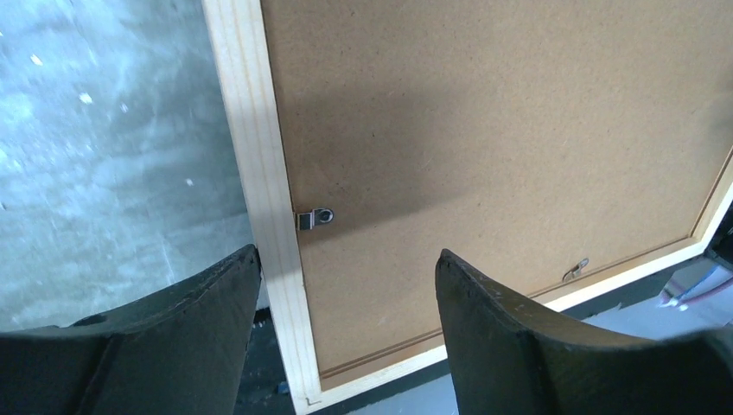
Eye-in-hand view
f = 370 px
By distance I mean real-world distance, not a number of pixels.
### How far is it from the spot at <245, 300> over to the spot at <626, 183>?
Just about 27 centimeters.

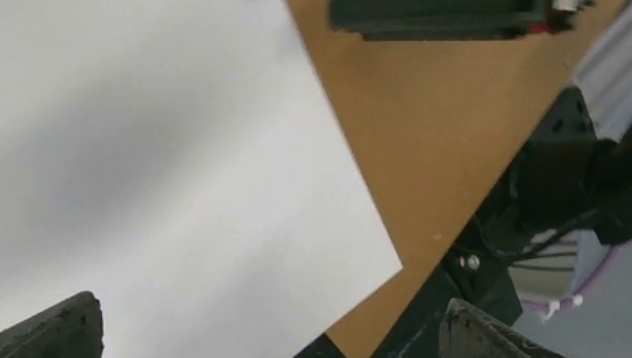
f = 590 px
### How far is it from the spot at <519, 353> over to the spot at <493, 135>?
Just about 33 centimeters.

